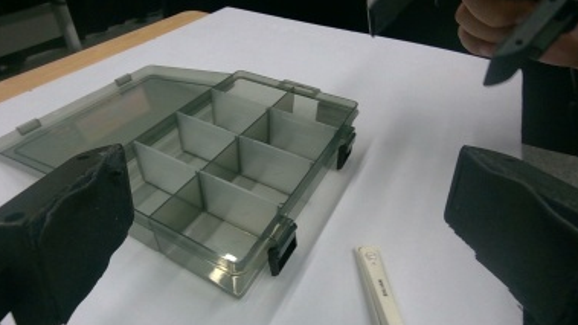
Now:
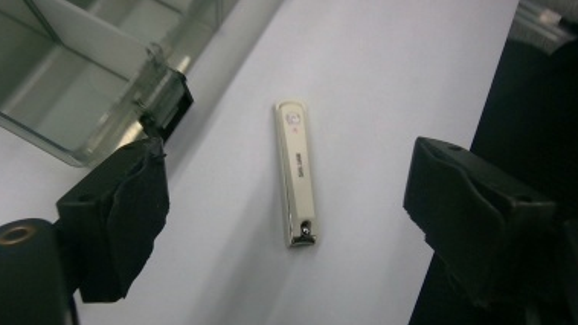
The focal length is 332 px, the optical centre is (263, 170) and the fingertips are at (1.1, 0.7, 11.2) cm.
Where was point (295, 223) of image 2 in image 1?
out of view
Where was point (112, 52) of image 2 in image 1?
[246, 212]
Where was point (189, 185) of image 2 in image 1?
[297, 307]
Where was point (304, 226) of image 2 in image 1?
out of view
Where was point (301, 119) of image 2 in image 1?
[377, 256]
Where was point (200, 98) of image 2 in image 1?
[300, 244]
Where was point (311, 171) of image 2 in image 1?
[393, 294]
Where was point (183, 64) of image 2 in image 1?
[293, 219]
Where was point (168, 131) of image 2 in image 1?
[281, 264]
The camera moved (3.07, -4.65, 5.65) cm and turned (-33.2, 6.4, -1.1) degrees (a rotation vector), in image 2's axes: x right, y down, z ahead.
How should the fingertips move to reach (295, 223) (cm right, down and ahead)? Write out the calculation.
Match in image 1: out of view, so can't triangulate
Estimated depth ≈ 14.6 cm
Right of the camera = (x - centre x) * depth / focal length = (295 - 263) * 14.6 / 332 = 1.4 cm
Down from the camera = (y - centre y) * depth / focal length = (223 - 170) * 14.6 / 332 = 2.3 cm
From the fingertips = (right, down, depth) - fingertips = (1.4, 2.3, 14.6) - (1.1, 0.7, 11.2) = (0.3, 1.6, 3.4) cm
Would the fingertips close on that exact spot? no
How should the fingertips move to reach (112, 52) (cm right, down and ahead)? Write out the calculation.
Match in image 1: (246, 212)
Lens distortion: small
With the camera's turn undone = (246, 212) rotated by (33.2, -6.4, 1.1) degrees = (205, 6)
Shift in x = 205 - 112 = 93 px
Pixels from centre = 205 - 263 = -58 px
Depth = (focal length * move right - pixels from centre * move ahead) / shift = (332 * 3.07 - (-58) * 5.65) / 93 = (1019.24 - (-327.7)) / 93 = 1346.94 / 93 = 14.5 cm
Right of the camera = (x - centre x) * depth / focal length = (112 - 263) * 14.5 / 332 = -6.6 cm
Down from the camera = (y - centre y) * depth / focal length = (52 - 170) * 14.5 / 332 = -5.2 cm
From the fingertips = (right, down, depth) - fingertips = (-6.6, -5.2, 14.5) - (1.1, 0.7, 11.2) = (-7.7, -5.9, 3.3) cm
Would the fingertips close on that exact spot? no
